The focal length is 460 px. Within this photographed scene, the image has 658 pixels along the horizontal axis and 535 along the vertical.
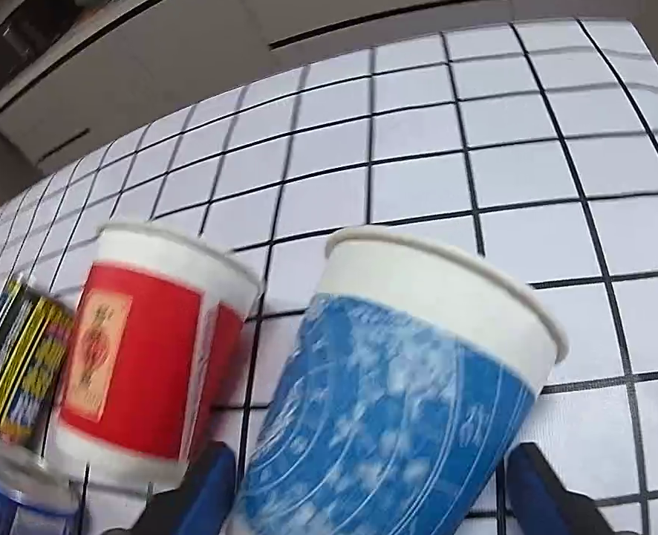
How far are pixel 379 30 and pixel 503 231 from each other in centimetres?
134.0

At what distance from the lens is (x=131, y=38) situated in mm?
1311

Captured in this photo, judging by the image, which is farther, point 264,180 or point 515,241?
point 264,180

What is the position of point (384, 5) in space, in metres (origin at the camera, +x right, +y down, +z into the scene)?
(0.147, -0.799, 1.212)

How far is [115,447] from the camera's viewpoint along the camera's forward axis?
123mm

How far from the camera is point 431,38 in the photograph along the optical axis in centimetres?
26.8

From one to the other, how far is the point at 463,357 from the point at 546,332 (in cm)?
2.4

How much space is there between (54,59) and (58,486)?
5.759ft

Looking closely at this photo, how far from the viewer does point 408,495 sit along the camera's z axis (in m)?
0.089

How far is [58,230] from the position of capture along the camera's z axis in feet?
1.062

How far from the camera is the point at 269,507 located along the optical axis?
9.6cm

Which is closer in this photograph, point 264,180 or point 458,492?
point 458,492

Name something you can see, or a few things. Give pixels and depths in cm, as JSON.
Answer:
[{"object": "blue-patterned paper cup", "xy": [394, 434], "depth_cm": 9.2}]

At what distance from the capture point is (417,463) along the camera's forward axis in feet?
0.295

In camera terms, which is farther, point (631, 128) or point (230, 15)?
point (230, 15)

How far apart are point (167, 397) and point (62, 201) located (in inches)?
11.92

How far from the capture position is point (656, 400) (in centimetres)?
11.5

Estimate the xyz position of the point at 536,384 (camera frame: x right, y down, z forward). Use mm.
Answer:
(51, 28, 101)
